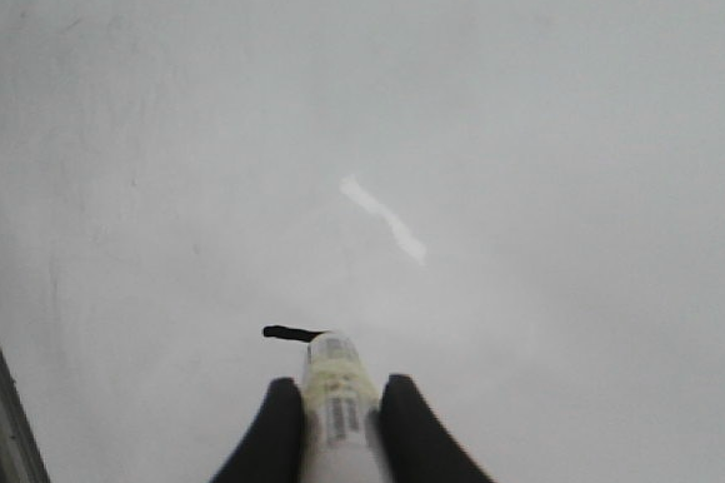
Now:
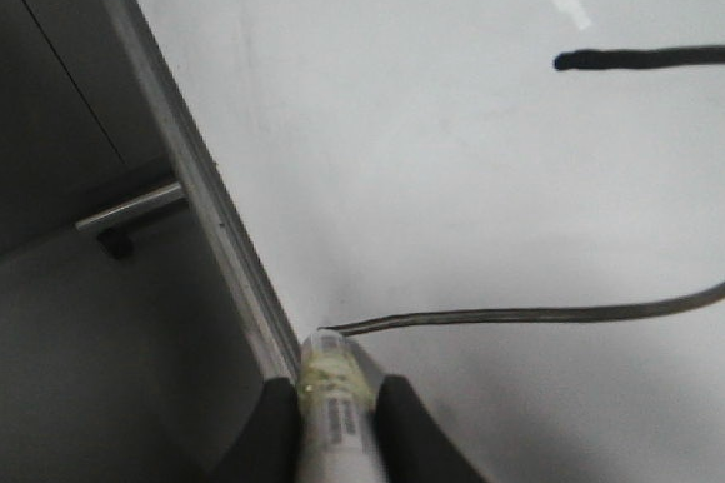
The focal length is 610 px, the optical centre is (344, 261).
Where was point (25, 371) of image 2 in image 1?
out of view
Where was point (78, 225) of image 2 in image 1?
out of view
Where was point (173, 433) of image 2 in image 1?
out of view
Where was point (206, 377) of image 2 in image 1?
out of view
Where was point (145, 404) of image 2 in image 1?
out of view
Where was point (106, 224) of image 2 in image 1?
out of view
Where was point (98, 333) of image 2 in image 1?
out of view
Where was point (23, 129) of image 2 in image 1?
out of view
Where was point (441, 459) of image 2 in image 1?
on the gripper
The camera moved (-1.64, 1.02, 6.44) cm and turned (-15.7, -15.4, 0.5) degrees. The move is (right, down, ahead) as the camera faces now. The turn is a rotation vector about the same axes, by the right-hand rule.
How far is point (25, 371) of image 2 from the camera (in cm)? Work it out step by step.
Match in image 1: out of view, so can't triangulate
Depth ≈ 111.5 cm
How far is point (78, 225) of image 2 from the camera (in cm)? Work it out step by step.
Match in image 1: out of view, so can't triangulate
Depth ≈ 124.0 cm
